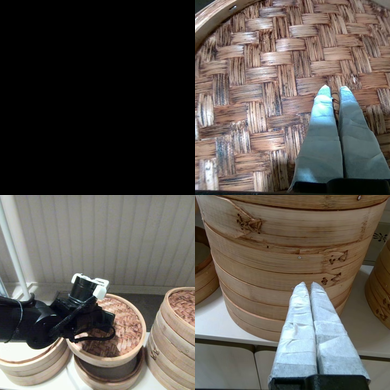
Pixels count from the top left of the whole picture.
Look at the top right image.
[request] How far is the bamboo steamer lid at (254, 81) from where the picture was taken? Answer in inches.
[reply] 5.8
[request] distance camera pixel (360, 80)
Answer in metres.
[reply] 0.145
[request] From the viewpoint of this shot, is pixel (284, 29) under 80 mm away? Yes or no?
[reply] no
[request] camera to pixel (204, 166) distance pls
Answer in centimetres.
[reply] 13.4
